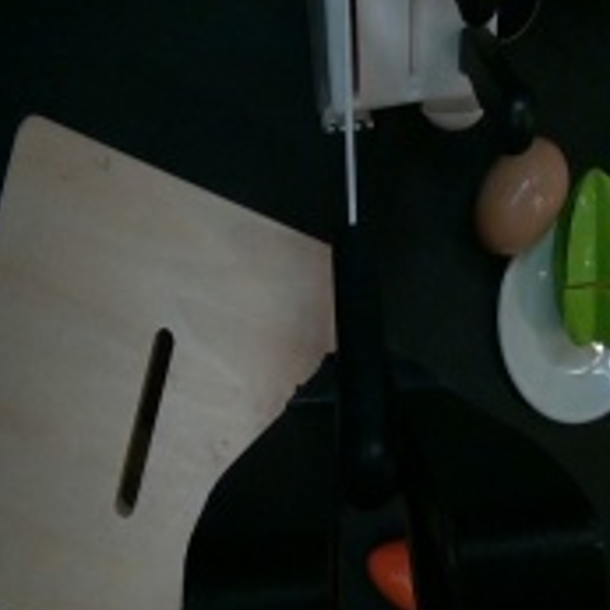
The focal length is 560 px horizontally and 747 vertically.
camera depth of the spot at pixel (58,513) (centimetres)	23.4
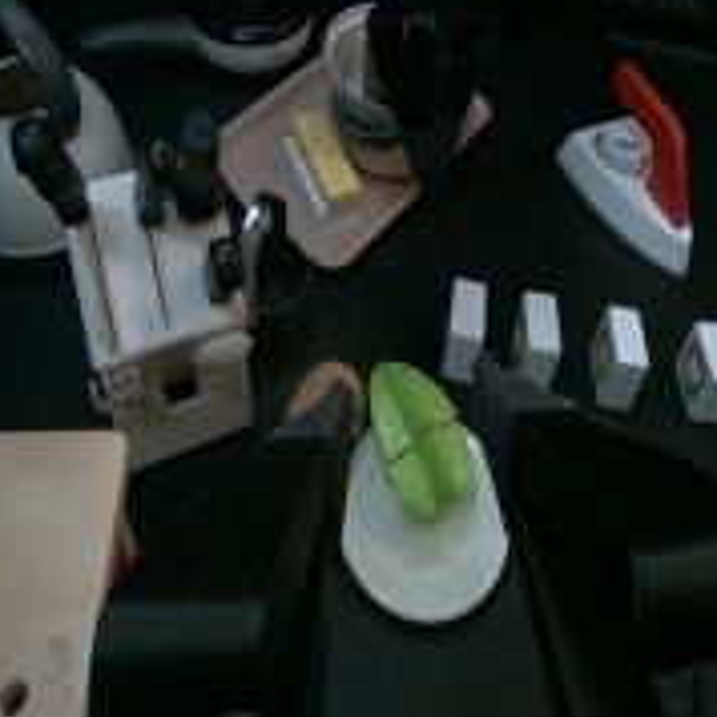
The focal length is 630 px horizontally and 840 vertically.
camera depth of the spot at pixel (175,328) (centimetres)	30.5
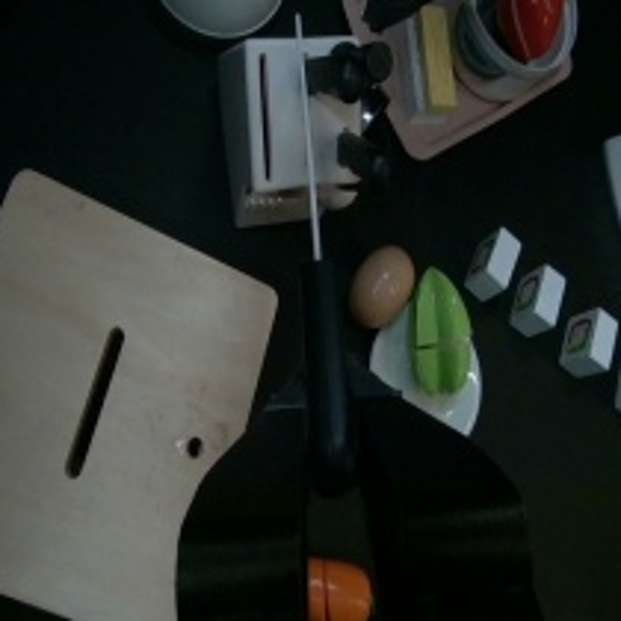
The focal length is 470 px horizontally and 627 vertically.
camera depth of the spot at pixel (214,598) (centimetres)	6.9
